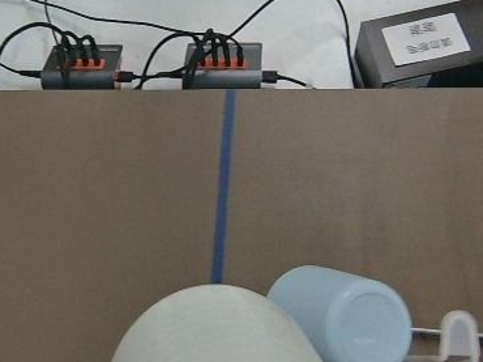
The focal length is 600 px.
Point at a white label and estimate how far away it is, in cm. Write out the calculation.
Position in the image: (435, 37)
Edges: (388, 48), (462, 31)
Size in pixels = sqrt((462 - 388)^2 + (48 - 31)^2) = 76 px
True size ≈ 8.1 cm
Distance = focal length * true size / size in pixels = 600 * 8.1 / 76 = 63.9 cm
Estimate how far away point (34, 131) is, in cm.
62.1
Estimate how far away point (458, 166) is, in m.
0.551
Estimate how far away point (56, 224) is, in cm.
57.6
